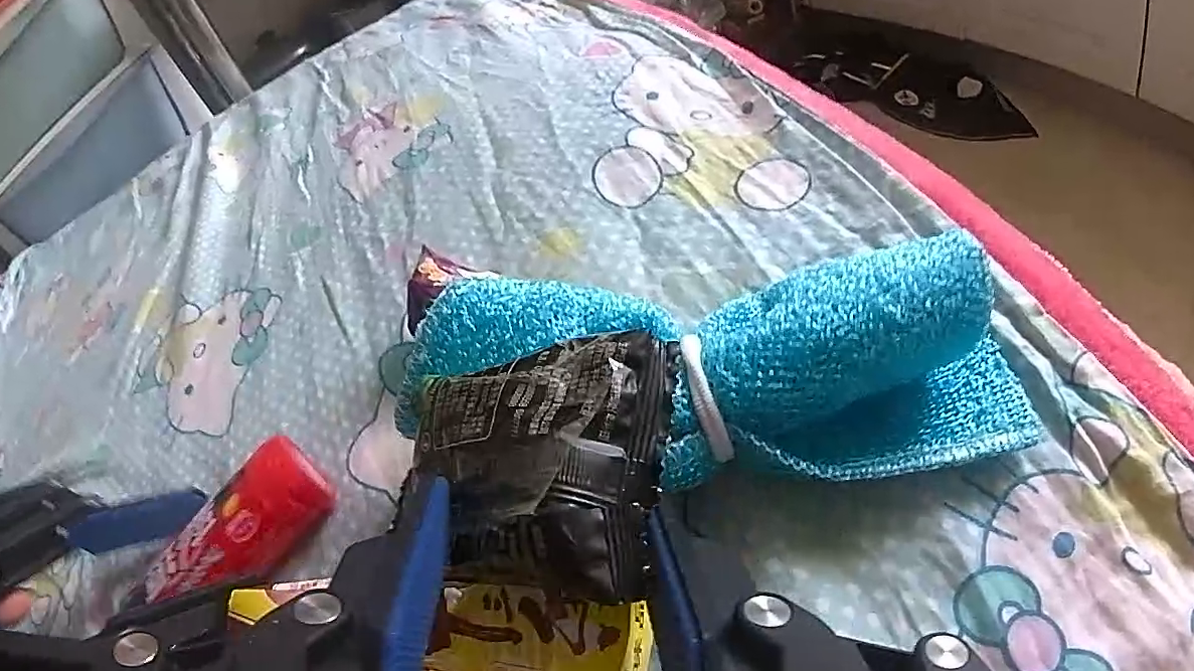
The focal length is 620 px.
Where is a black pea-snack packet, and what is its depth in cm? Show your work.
Location: (548, 444)
Endpoints: (522, 584), (555, 345)
Span in the image = sqrt((555 - 522)^2 + (584 - 345)^2) = 241 px
True span ≈ 4.7 cm
Depth = focal length * true span / span in the image = 620 * 4.7 / 241 = 12.1 cm
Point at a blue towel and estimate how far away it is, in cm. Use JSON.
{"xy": [861, 366], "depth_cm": 12.4}
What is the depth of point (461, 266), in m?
0.239
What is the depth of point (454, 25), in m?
0.451
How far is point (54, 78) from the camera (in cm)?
54.6
